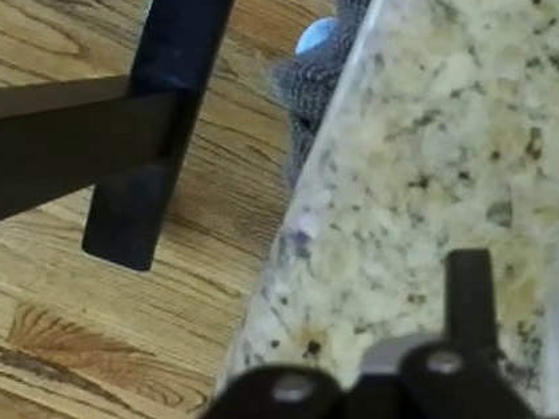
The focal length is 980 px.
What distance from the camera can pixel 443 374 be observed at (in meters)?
0.118

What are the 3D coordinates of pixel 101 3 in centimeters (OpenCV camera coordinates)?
(-20.2, -24.4, 122.9)

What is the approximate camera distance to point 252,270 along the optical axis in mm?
1249

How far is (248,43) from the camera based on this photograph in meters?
1.206

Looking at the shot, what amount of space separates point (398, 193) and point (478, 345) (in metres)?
0.117

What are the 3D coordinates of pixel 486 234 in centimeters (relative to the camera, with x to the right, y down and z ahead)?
(5.2, 0.6, 24.0)

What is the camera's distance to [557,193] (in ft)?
0.770

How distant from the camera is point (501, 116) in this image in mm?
235

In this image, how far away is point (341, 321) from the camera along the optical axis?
0.251 m

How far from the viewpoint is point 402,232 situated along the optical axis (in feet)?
0.800

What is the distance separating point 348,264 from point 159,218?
0.948m

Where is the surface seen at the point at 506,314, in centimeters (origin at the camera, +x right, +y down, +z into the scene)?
(5.7, 2.7, 24.1)

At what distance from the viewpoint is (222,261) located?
1.254 metres

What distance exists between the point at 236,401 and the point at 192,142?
112.9 cm

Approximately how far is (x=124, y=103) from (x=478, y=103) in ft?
2.386

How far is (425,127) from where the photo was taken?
239 millimetres

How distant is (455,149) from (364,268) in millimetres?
38

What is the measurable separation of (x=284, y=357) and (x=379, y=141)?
0.061m
